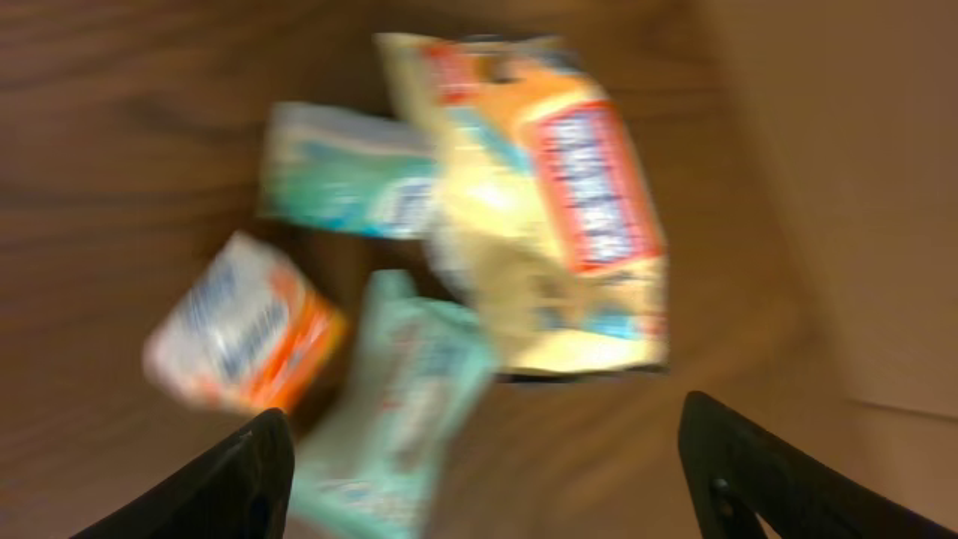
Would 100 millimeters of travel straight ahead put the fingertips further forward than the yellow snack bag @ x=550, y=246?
no
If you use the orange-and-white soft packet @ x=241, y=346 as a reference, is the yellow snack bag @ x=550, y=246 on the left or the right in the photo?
right
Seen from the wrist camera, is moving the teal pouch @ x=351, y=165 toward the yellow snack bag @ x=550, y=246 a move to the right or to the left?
right
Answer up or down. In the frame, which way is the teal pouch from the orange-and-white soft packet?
up
